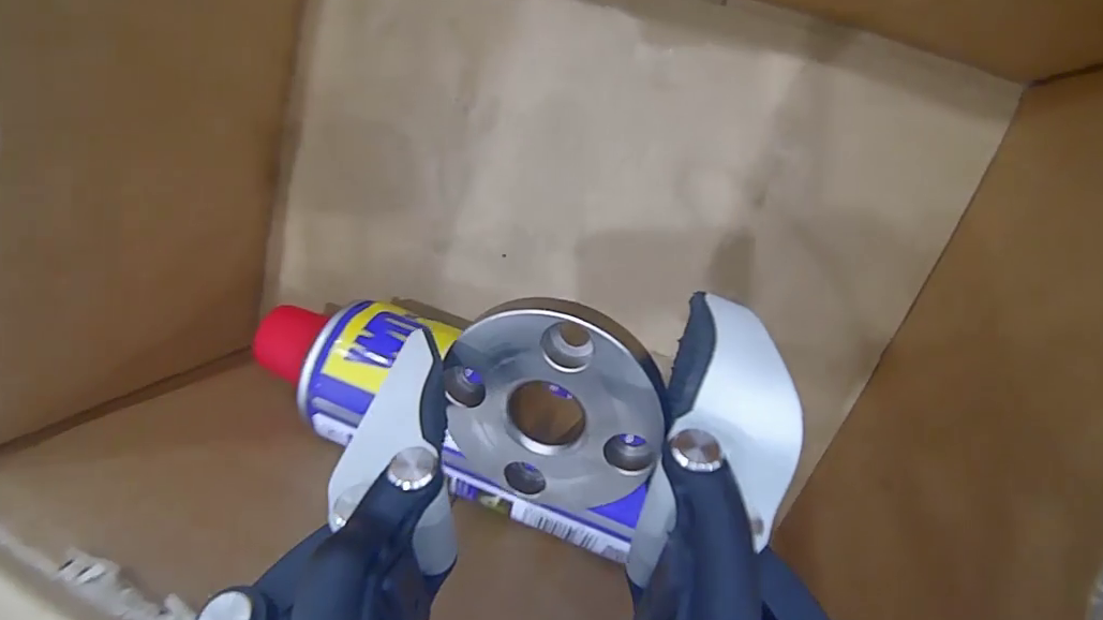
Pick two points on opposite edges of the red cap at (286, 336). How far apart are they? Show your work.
Physical size: about 3.2 cm
Opposite edges: (270, 371), (301, 307)
Size in the image = sqrt((301 - 270)^2 + (371 - 307)^2) = 71 px
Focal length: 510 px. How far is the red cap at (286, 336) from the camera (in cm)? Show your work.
Depth = focal length * physical size / size in the image = 510 * 3.2 / 71 = 23.0 cm
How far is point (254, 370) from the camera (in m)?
0.256
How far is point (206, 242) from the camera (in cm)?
22.3
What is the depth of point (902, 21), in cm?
15.7
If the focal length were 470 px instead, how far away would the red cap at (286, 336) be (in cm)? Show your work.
Depth = focal length * physical size / size in the image = 470 * 3.2 / 71 = 21.2 cm
